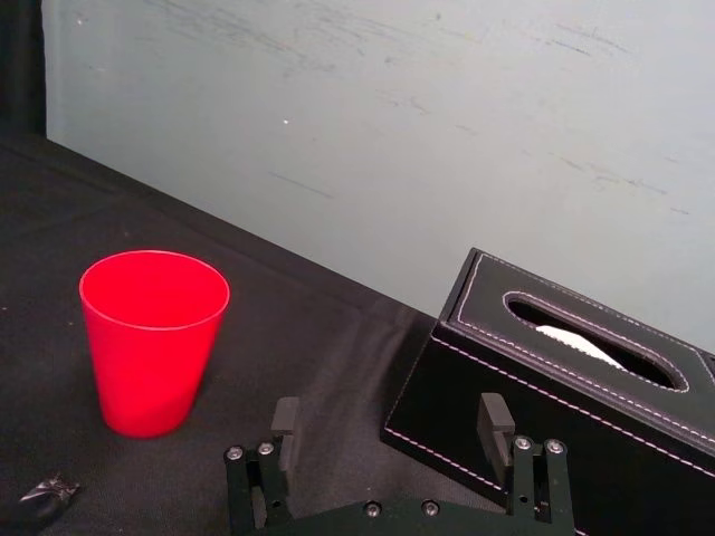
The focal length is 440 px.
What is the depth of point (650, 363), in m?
0.278
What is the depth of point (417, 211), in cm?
68.0
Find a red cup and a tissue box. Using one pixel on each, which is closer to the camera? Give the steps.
Red cup: at (152, 338), depth ≈ 18.1 cm
Tissue box: at (564, 391), depth ≈ 21.9 cm
Compare the depths: 18.1 < 21.9
Closer: red cup
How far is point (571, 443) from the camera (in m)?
0.230
